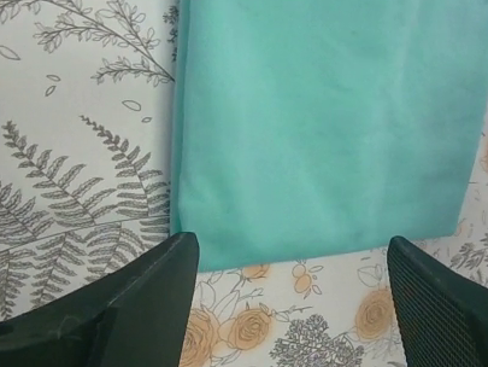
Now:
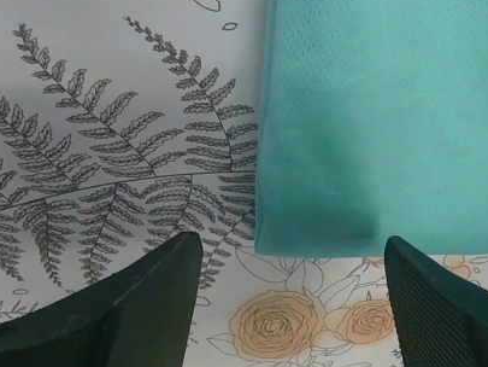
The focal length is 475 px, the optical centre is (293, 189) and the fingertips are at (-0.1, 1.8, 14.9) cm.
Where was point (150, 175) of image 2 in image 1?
[91, 224]
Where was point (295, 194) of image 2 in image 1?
[199, 221]
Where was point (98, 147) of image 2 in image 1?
[54, 205]
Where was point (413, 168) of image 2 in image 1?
[271, 196]
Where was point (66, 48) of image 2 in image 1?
[38, 136]
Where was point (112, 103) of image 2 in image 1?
[67, 172]
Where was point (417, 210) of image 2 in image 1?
[277, 226]
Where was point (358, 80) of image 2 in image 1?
[235, 143]
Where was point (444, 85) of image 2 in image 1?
[279, 145]
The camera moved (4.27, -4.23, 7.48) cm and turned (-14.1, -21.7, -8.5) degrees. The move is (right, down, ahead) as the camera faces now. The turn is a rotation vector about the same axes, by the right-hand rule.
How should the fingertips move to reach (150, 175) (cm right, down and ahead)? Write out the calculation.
In image 1: (91, 224)
Lens distortion: small
Without the rotation = (91, 224) rotated by (14.1, 21.7, 8.5) degrees = (286, 92)
Disparity in x = 286 - 150 = 136 px
Pixels from centre = 286 - 293 = -7 px
Depth = (focal length × move right - pixels from centre × move ahead) / disparity = (475 × 4.27 - (-7) × 7.48) / 136 = (2028.25 - (-52.36)) / 136 = 2080.61 / 136 = 15.3 cm
Right of the camera = (x - centre x) × depth / focal length = (150 - 293) × 15.3 / 475 = -4.6 cm
Down from the camera = (y - centre y) × depth / focal length = (175 - 189) × 15.3 / 475 = -0.5 cm
Offset = (right, down, depth) - fingertips = (-4.6, -0.5, 15.3) - (-0.1, 1.8, 14.9) = (-4.5, -2.3, 0.4) cm
Would the fingertips close on that exact spot? no
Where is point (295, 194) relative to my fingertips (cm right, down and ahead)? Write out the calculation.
In image 1: (199, 221)
Lens distortion: small
Without the rotation = (199, 221) rotated by (14.1, 21.7, 8.5) degrees = (387, 101)
Disparity in y = 101 - 194 = -93 px
Pixels from centre = 101 - 189 = -88 px
Depth = (focal length × move down - pixels from centre × move ahead) / disparity = (475 × (-4.23) - (-88) × 7.48) / (-93) = (-2009.25 - (-658.24)) / (-93) = -1351.01 / (-93) = 14.5 cm
Right of the camera = (x - centre x) × depth / focal length = (295 - 293) × 14.5 / 475 = 0.1 cm
Down from the camera = (y - centre y) × depth / focal length = (194 - 189) × 14.5 / 475 = 0.2 cm
Offset = (right, down, depth) - fingertips = (0.1, 0.2, 14.5) - (-0.1, 1.8, 14.9) = (0.2, -1.6, -0.4) cm
Would the fingertips close on that exact spot? maybe
